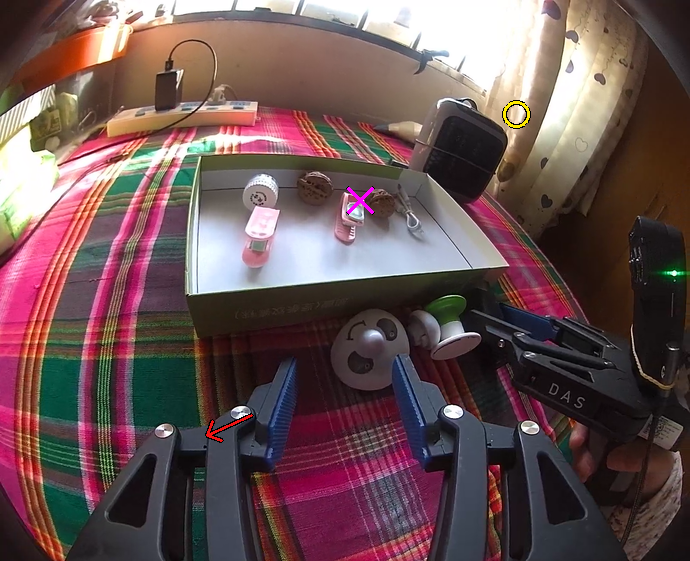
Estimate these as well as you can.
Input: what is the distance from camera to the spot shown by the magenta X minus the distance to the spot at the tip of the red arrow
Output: approx. 5.8 inches
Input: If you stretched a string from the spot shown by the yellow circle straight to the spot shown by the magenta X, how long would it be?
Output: approx. 19.1 inches
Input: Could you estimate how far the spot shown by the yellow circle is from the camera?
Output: approx. 14.8 inches
